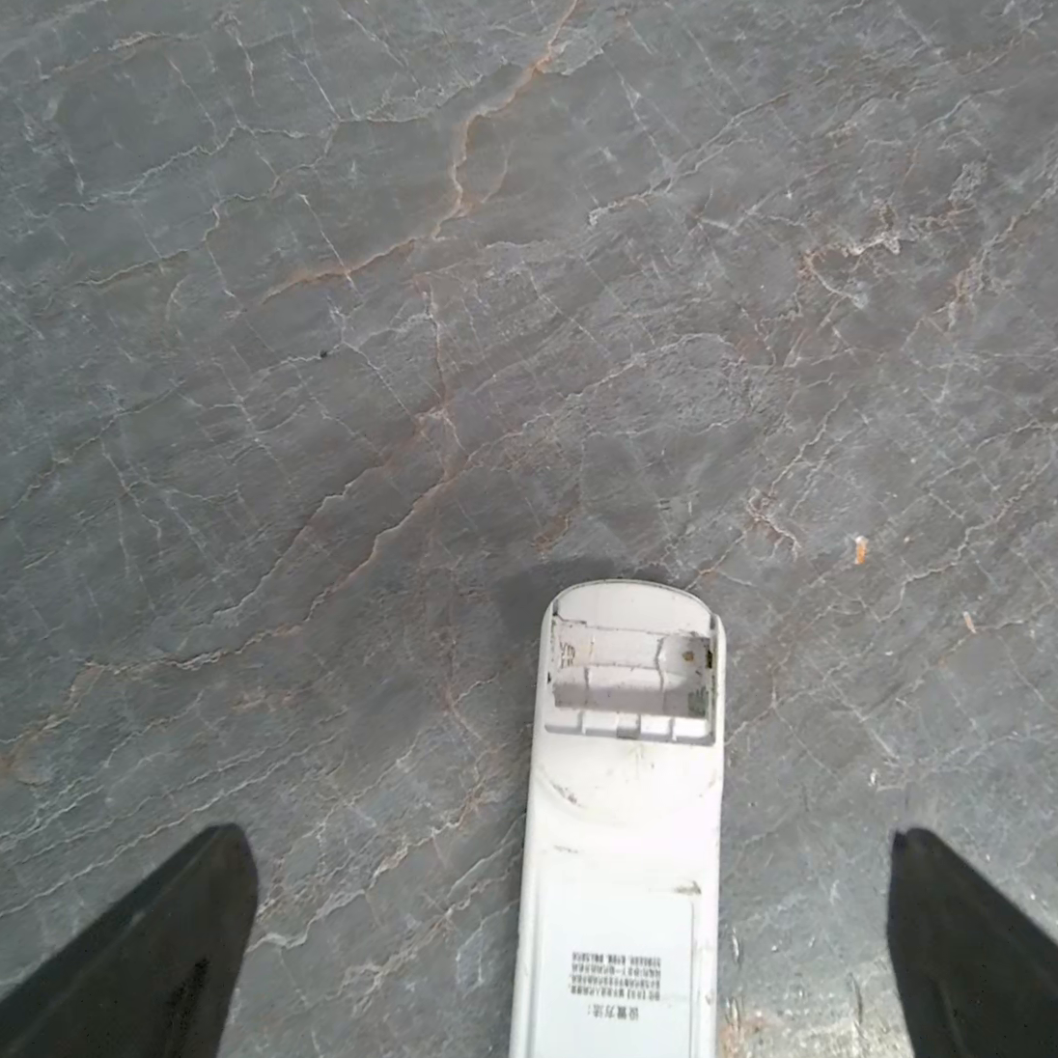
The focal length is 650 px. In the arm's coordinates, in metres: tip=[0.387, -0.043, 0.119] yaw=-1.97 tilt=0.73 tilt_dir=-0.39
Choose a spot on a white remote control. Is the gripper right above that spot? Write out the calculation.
White remote control: pixel (616, 846)
Going straight down, the gripper lands at: (558, 785)
Offset right in the picture ≈ 0.016 m
Offset up in the picture ≈ -0.015 m
Picture right, in the arm's axes = (cos(yaw), sin(yaw)) = (cos(-1.97), sin(-1.97)) = (-0.389, -0.921)
Picture up, in the arm's axes = (-sin(yaw), cos(yaw)) = (0.921, -0.389)
Move = offset right · picture right + offset up · picture up = 0.016 · (-0.389, -0.921) + (-0.015) · (0.921, -0.389) = (-0.020, -0.009) m
New position = tip + move = (0.387, -0.043) + (-0.020, -0.009) = (0.367, -0.052) m
Distance to move = √((-0.020)² + (-0.009)²) = 0.022 m
Lined up (within 0.02 m)? 0.022 ≥ 0.02, so no
